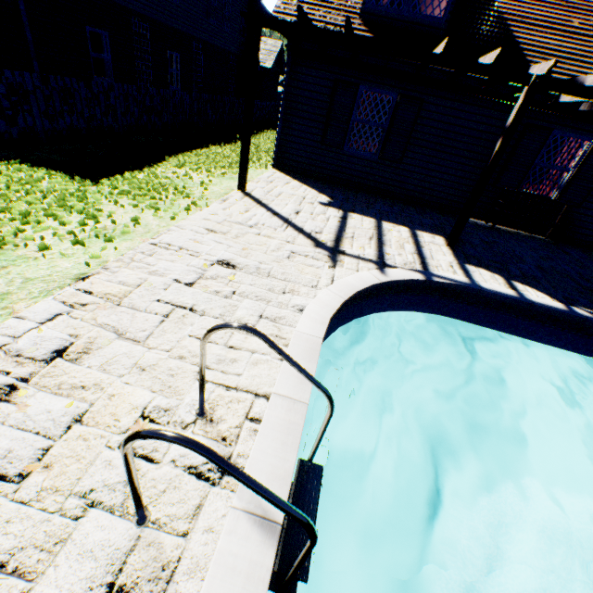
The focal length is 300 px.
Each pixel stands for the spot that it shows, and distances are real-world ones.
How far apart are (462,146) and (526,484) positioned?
7.90 meters

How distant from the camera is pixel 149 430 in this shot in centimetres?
110

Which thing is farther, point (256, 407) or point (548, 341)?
point (548, 341)

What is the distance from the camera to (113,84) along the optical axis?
850 centimetres

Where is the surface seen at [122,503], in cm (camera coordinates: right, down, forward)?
(-97, 116, 166)

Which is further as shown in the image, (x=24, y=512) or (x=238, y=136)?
(x=238, y=136)

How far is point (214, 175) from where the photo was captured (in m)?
6.89

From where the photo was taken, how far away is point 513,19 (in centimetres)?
744

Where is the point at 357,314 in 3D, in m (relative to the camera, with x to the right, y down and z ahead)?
(0.95, 0.28, 4.65)

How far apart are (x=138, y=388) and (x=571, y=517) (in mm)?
6611

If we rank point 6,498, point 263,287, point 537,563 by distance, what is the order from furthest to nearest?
point 537,563 → point 263,287 → point 6,498

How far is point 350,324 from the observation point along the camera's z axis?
185 inches

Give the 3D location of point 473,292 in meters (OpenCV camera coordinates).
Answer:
(2.94, -0.07, 4.94)

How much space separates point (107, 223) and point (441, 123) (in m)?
8.35

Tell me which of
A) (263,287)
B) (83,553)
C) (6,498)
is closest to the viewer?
(83,553)

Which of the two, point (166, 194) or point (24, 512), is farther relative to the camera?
point (166, 194)

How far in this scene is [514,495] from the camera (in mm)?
4766

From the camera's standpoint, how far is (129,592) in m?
1.39

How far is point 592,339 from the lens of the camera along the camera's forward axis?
16.2ft

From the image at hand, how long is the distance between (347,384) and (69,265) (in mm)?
4952

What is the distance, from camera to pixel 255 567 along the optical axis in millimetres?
1519

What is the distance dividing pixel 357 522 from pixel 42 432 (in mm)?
3925

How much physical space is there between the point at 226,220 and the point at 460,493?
5855 millimetres
